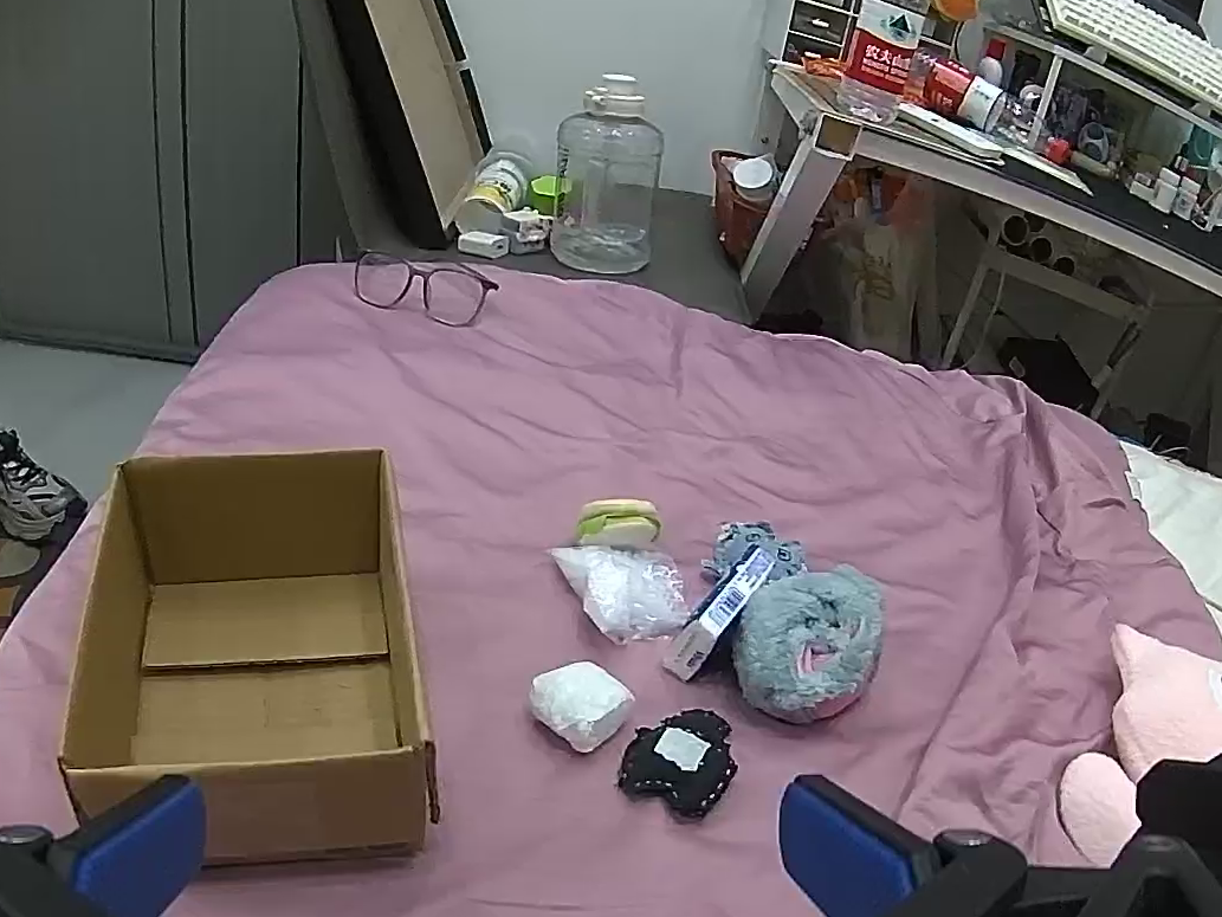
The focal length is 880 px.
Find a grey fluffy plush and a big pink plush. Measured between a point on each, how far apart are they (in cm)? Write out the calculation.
Grey fluffy plush: at (810, 634), depth ≈ 45.5 cm
Big pink plush: at (1185, 704), depth ≈ 43.7 cm
Offset in the image plane ≈ 28.1 cm
Depth offset = 45.5 - 43.7 = 1.8 cm
Straight-line distance = √(offset in the image plane² + depth offset²) = √(28.1² + 1.8²) = 28.2 cm
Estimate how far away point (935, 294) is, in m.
1.083
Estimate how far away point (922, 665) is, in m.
0.510
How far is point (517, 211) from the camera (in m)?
1.011
